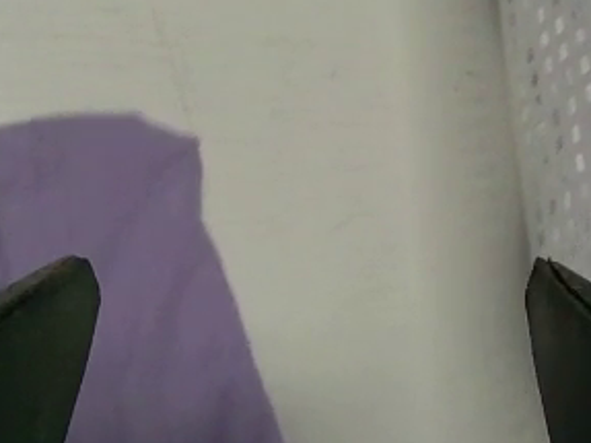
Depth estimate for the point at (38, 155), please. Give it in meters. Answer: 0.272 meters.
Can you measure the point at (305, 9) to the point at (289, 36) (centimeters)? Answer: 1.4 centimeters.
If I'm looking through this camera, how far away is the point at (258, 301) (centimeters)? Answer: 29.0 centimeters.
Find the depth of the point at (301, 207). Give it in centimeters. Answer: 30.3 centimeters.
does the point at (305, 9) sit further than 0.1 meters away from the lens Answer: Yes.
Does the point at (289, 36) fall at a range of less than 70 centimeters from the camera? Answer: Yes.
